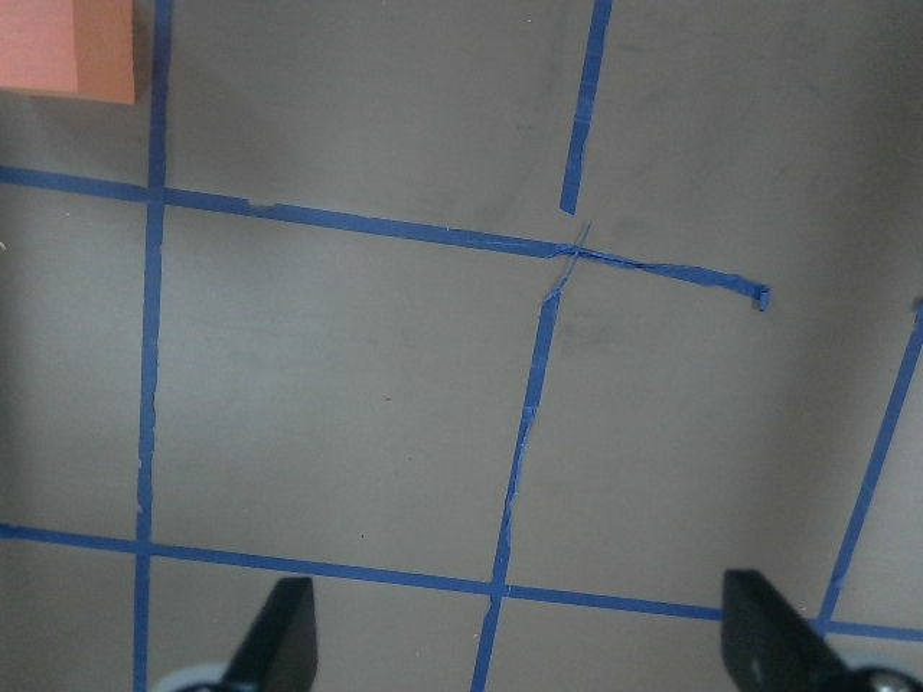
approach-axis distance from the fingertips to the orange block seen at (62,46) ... 18.0 cm
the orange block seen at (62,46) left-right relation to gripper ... left
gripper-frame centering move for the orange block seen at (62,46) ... left 20.8 cm and up 18.6 cm
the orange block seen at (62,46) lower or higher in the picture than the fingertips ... higher
